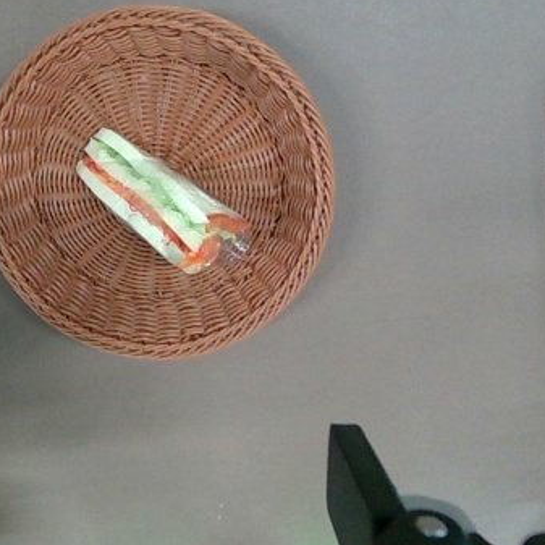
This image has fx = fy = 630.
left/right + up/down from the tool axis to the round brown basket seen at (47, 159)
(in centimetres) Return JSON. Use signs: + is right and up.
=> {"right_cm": -11.4, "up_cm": 5.2}
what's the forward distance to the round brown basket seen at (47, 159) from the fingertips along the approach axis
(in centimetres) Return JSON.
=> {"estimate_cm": 39.6}
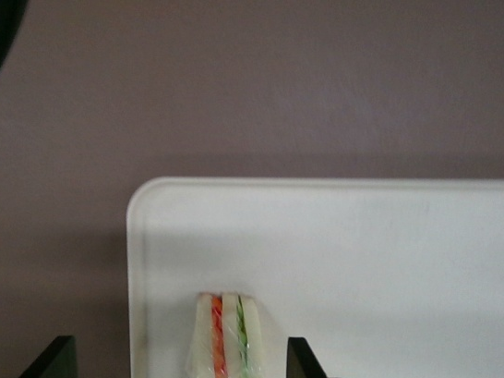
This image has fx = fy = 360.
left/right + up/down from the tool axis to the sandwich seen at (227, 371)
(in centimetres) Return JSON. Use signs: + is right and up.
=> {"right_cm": 2.4, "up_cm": -6.5}
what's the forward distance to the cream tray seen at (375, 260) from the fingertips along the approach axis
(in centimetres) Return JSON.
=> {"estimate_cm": 11.8}
